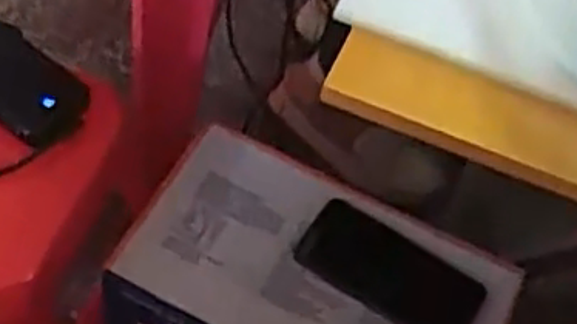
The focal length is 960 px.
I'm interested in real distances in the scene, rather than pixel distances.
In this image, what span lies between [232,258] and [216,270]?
0.063ft

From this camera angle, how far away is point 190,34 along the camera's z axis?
88.6 cm

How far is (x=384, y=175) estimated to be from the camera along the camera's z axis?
1145 mm

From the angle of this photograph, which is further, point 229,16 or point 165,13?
point 229,16

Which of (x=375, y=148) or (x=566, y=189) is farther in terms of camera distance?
(x=375, y=148)

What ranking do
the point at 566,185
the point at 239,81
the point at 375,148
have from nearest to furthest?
the point at 566,185, the point at 375,148, the point at 239,81

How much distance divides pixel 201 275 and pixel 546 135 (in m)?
0.366

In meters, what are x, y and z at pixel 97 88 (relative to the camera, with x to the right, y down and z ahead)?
(-0.173, -0.067, 0.862)

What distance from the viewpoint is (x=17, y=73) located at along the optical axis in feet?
2.744

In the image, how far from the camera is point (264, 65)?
123.6cm

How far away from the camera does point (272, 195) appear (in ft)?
3.047

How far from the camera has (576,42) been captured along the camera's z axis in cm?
60.9

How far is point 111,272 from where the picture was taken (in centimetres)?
83.0

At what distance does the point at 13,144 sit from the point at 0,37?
0.111 meters

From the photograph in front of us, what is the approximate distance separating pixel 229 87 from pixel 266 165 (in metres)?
0.372

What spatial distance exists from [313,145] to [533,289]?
30.2cm

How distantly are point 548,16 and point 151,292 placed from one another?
40.2cm

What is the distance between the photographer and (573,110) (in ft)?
1.953

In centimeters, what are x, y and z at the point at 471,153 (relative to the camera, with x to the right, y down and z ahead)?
(10.9, -0.5, 58.8)

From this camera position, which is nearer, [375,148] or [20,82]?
[20,82]

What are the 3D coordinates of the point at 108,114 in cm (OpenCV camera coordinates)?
(-16.5, -4.4, 87.2)

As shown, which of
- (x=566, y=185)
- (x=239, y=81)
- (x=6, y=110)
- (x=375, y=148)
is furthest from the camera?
(x=239, y=81)

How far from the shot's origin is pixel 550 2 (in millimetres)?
637
